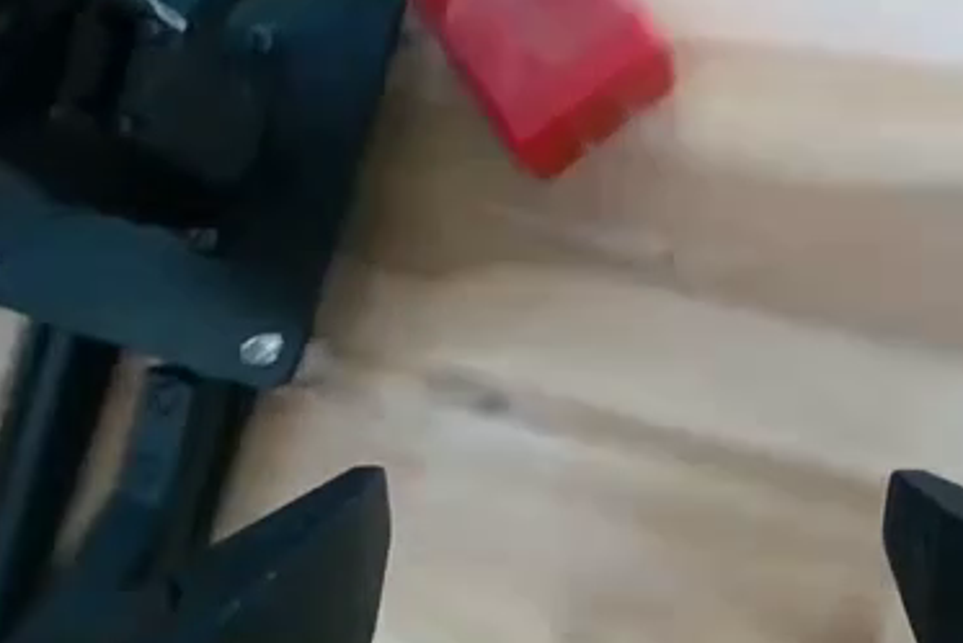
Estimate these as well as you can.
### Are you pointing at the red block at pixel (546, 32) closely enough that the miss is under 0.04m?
Nope

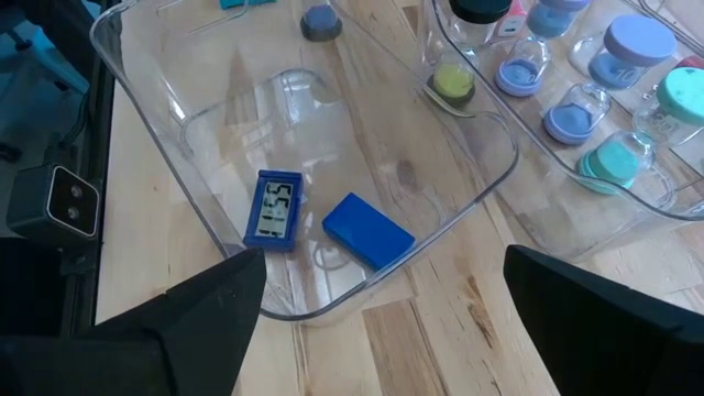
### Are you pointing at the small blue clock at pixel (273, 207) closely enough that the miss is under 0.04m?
Nope

